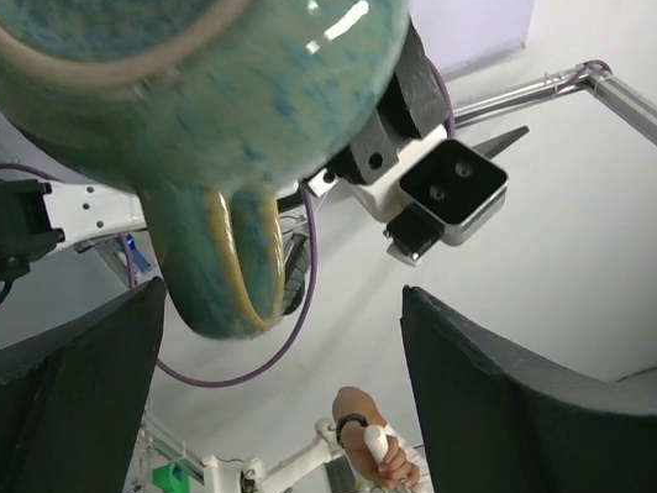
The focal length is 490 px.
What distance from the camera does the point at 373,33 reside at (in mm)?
102

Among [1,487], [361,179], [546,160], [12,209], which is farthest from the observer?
[546,160]

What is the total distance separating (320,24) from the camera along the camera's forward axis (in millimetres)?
93

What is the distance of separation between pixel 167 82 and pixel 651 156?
4.699 ft

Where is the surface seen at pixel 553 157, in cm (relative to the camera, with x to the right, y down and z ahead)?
(51.9, -20.6, 113.5)

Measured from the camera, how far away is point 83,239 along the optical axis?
17.84 inches

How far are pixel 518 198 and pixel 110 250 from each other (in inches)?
36.78

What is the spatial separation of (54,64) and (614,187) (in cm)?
143.4

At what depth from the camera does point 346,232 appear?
1107 millimetres

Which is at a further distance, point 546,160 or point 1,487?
point 546,160

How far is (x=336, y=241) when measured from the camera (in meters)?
1.118

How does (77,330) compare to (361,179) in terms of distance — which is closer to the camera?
(77,330)

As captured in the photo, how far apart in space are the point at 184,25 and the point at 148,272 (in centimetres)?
96.4

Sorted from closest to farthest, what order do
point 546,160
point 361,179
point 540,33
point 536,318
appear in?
point 361,179 → point 540,33 → point 546,160 → point 536,318

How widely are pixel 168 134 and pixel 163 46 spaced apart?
1.6 centimetres

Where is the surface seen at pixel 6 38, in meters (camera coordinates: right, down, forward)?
(-0.063, -0.041, 0.090)

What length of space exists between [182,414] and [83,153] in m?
1.503

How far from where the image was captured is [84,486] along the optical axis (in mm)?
94

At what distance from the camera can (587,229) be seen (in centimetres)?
137.1

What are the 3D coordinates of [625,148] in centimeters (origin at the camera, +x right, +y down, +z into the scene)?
(71.2, -23.5, 118.6)

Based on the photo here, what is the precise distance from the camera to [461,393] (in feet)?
0.308

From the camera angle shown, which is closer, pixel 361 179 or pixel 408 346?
pixel 408 346

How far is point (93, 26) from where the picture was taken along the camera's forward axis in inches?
3.55
